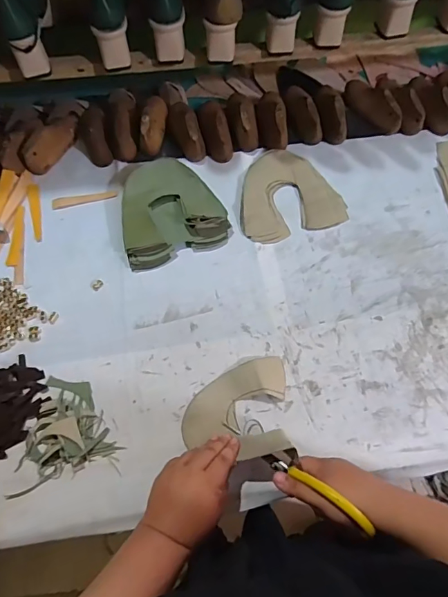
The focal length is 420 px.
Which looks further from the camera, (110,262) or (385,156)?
(385,156)

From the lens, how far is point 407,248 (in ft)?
2.245

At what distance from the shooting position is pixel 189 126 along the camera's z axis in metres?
0.732

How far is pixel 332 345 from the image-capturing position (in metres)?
0.623

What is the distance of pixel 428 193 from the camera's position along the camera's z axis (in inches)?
28.51

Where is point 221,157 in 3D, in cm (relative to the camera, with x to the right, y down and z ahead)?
(-0.4, -25.3, 75.8)

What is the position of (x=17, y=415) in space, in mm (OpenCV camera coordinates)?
(-284, 161, 580)

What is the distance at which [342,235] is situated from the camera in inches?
27.55

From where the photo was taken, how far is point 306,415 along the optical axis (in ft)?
1.903

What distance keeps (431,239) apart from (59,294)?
1.983 ft

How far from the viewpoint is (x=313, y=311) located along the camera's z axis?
2.113ft

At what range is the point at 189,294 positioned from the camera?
2.160ft

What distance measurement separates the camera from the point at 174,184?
705mm

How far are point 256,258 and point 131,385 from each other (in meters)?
0.277

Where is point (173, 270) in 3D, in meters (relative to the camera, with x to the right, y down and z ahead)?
(-0.081, -0.045, 0.673)

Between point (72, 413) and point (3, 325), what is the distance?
18.5 cm

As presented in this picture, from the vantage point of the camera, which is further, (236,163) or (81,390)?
(236,163)

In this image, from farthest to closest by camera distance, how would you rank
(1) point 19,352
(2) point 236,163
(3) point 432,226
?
(2) point 236,163
(3) point 432,226
(1) point 19,352

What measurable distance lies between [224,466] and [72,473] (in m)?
0.212

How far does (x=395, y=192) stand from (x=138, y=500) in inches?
24.78

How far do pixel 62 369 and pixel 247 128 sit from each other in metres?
0.502

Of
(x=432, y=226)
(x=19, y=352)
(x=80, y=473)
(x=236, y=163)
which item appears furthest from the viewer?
(x=236, y=163)

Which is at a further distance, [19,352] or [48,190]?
[48,190]
